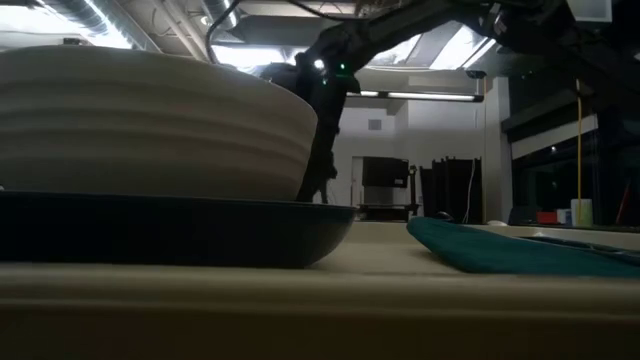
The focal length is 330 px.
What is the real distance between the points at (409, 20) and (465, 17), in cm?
9.0
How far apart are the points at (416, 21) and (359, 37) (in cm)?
8.1
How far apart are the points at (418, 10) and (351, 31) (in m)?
0.097
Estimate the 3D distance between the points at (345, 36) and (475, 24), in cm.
19.5
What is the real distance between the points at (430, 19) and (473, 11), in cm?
7.7
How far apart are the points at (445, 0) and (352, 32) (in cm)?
13.2
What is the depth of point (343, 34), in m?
0.468
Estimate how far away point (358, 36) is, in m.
0.463
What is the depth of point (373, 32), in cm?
47.0
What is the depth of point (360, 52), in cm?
46.6
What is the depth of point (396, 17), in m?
0.463
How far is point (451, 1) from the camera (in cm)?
44.6
